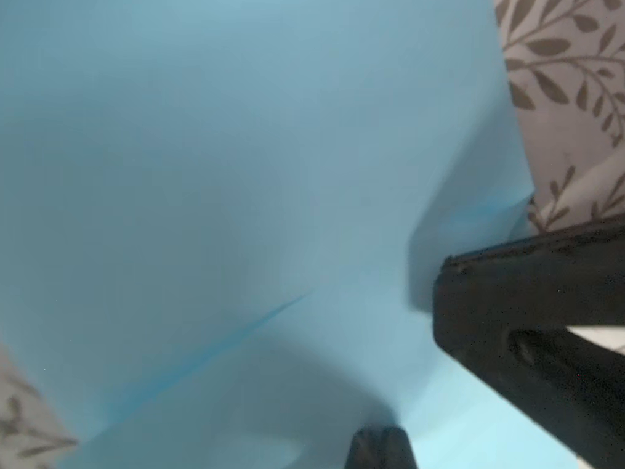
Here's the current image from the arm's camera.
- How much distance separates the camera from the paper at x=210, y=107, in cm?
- 7.2 cm
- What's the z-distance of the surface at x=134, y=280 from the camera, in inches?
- 3.2 in
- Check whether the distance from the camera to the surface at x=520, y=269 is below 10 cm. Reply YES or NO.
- YES
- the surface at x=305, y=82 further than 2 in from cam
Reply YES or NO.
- YES
